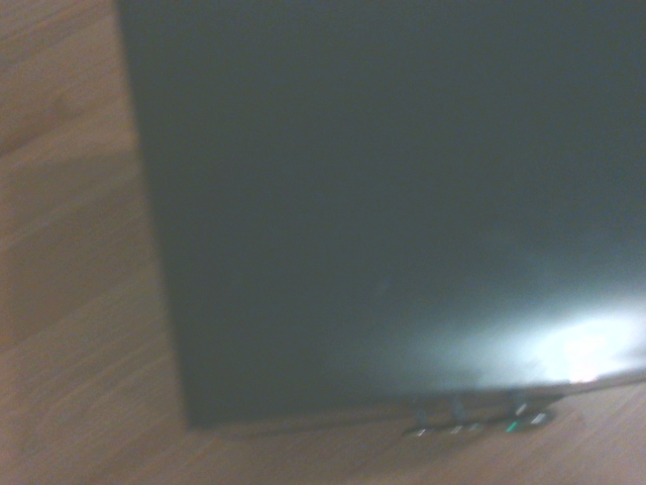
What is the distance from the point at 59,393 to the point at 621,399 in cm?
26.5

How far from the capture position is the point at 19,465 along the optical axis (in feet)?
0.902

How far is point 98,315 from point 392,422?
15.0 cm

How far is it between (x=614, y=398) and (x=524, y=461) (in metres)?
0.054

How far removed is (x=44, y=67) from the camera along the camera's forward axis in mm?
329

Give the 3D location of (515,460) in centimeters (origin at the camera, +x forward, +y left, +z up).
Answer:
(28.5, -9.0, -9.8)

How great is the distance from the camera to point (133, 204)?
1.032 ft

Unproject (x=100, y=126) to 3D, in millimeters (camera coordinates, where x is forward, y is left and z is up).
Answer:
(324, 116, 65)

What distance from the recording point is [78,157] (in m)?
0.319

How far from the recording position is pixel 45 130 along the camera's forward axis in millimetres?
321

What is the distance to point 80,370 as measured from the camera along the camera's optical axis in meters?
0.289

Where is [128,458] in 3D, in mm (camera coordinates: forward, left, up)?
(279, 87, -94)

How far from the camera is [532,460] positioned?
286 mm

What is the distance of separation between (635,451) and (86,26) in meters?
0.353

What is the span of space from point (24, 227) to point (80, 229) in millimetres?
27

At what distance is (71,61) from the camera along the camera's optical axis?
13.02 inches

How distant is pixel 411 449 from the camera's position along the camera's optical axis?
0.285 metres

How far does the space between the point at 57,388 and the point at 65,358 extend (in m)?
0.014
